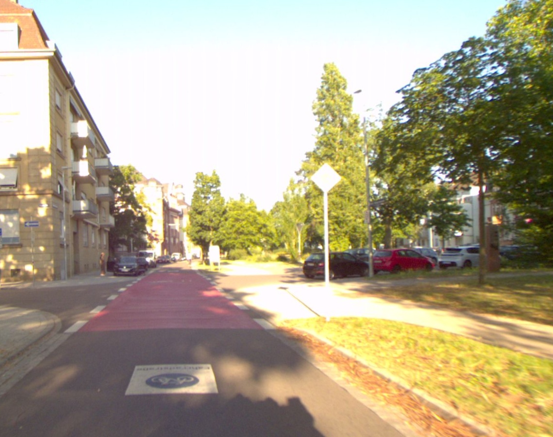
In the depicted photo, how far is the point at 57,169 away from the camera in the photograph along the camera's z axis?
1041 inches

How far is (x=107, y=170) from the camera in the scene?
43.3m

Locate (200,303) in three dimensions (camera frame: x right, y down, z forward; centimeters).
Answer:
(-244, 262, 1346)

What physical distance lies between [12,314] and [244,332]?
23.0ft

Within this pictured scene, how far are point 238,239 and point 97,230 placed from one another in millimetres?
37552

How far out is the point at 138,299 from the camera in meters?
14.8

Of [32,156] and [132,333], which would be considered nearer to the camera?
[132,333]

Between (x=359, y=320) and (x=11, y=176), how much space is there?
912 inches

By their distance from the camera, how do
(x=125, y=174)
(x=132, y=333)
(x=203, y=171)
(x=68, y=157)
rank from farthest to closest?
(x=125, y=174), (x=203, y=171), (x=68, y=157), (x=132, y=333)

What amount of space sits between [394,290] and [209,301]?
5871 millimetres

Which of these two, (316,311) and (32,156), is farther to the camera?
(32,156)

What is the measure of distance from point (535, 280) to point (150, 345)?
42.1 feet

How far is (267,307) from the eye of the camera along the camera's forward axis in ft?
41.4

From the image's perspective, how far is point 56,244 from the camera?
2523 cm

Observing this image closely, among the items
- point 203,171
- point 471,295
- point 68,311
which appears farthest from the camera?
point 203,171

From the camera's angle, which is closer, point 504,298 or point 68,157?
point 504,298

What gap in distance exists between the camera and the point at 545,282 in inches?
599

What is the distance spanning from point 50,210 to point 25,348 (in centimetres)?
2015

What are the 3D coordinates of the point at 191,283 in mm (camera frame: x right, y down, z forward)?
(-4251, 3124, 21126)

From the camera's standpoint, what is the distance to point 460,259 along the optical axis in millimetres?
30000

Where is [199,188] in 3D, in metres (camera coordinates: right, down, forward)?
(-8.01, -3.01, 43.60)

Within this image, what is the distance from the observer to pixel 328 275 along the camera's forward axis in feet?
79.1

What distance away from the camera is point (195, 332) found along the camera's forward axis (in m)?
8.45
